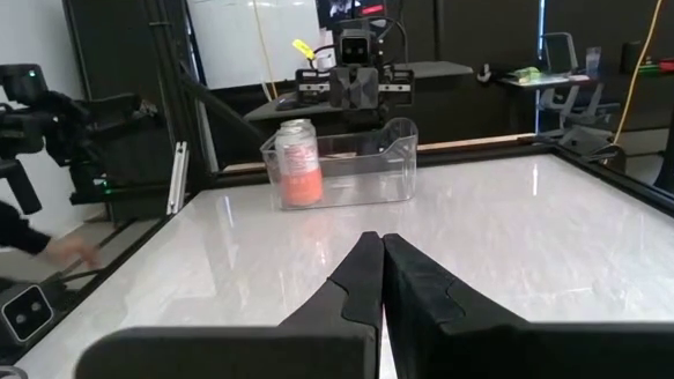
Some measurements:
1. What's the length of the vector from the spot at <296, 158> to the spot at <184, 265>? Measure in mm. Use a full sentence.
The direct distance between the spot at <296, 158> and the spot at <184, 265> works out to 217 millimeters.
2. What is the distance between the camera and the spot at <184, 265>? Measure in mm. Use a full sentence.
Judging by eye, the spot at <184, 265> is 498 millimeters from the camera.
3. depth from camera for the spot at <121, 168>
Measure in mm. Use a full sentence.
Seen from the camera, the spot at <121, 168> lies at a depth of 827 millimeters.
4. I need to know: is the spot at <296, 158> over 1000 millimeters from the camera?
No
